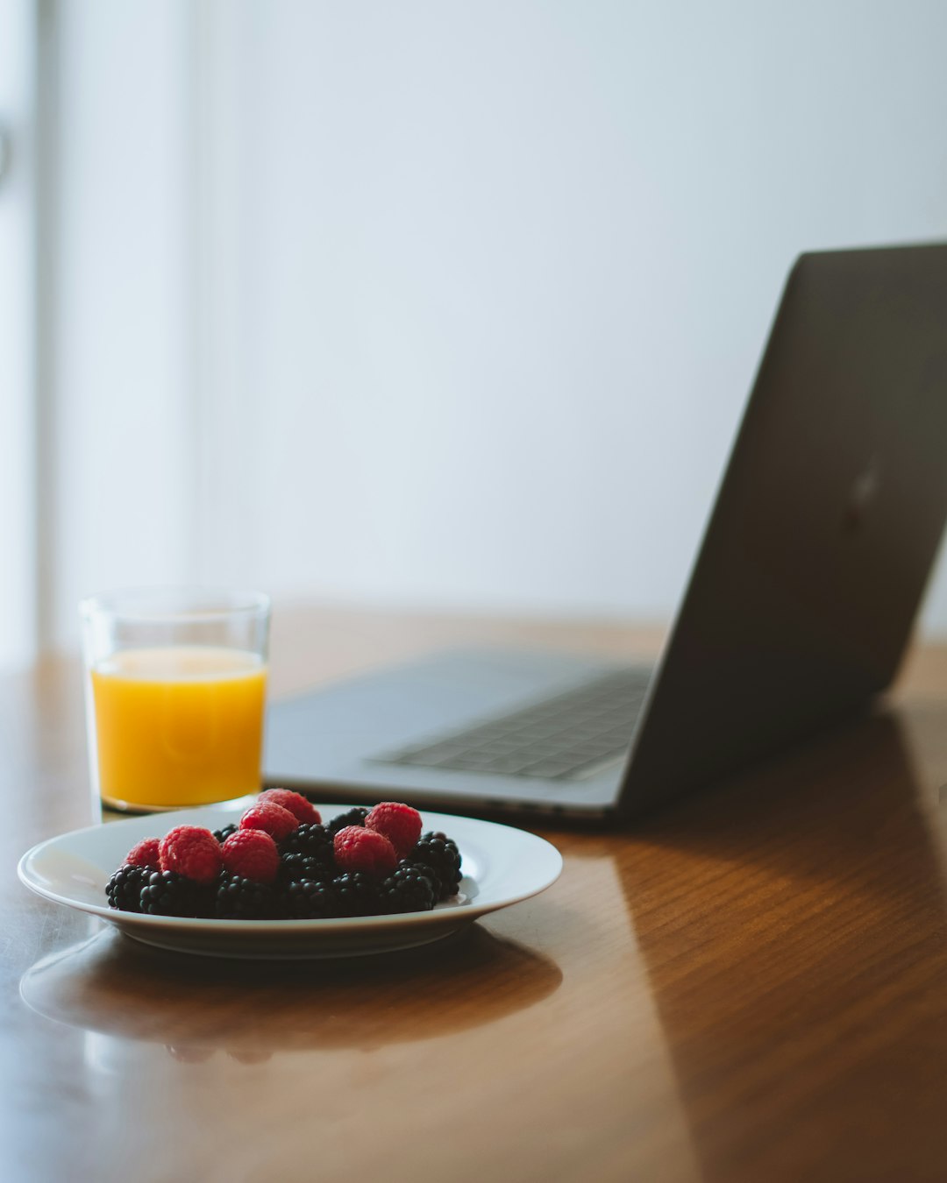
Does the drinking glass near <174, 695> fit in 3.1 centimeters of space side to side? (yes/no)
No.
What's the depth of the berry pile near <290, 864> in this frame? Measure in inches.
28.6 inches.
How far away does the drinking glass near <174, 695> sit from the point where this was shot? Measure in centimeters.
94.5 centimeters.
